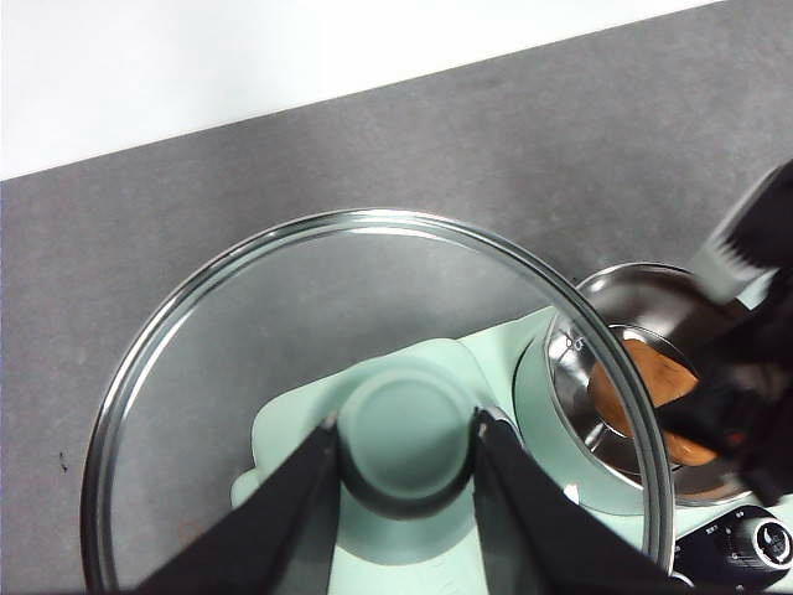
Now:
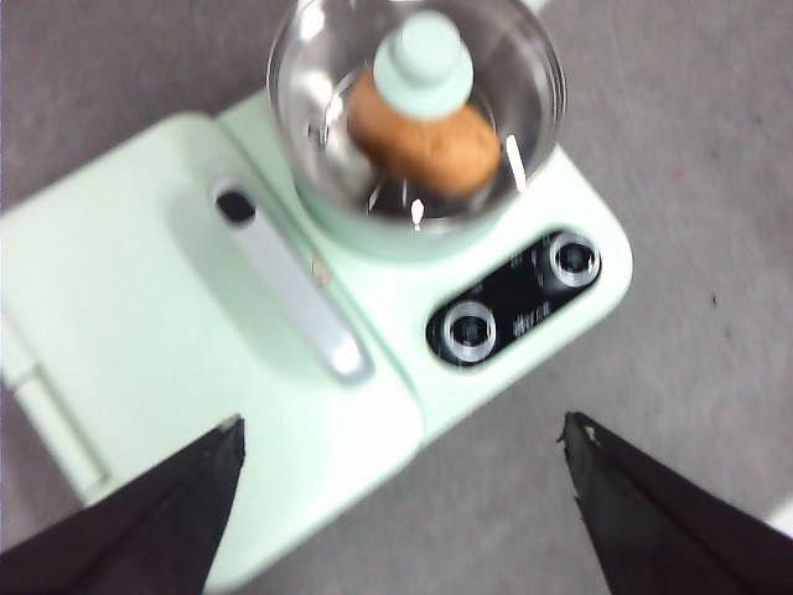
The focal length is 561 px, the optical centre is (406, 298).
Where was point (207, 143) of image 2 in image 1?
[461, 363]
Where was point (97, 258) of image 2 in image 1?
hidden
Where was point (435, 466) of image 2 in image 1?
out of view
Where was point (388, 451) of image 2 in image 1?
out of view
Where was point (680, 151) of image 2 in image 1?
out of view
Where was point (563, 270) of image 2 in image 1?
[763, 549]
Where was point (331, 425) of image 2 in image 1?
out of view
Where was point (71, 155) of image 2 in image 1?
[306, 333]
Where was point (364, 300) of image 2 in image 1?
hidden
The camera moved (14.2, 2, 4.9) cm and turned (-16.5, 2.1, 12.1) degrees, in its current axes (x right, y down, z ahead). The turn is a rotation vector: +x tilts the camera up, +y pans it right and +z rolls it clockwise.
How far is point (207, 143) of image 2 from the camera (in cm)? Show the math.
Match in image 1: (461, 363)
Lens distortion: small
Without the rotation = (461, 363) rotated by (16.5, -2.1, -12.1) degrees = (436, 190)
Shift in x = 436 − 207 = 229 px
Pixels from centre = 436 − 406 = 30 px
Depth = (focal length × move right − pixels from centre × move ahead) / shift = (561 × 14.2 − 30 × 4.9) / 229 = (7966.2 − 147) / 229 = 7819.2 / 229 = 34.1 cm
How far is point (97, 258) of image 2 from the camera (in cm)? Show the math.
Match in image 1: hidden, so can't triangulate
Depth ≈ 32.9 cm
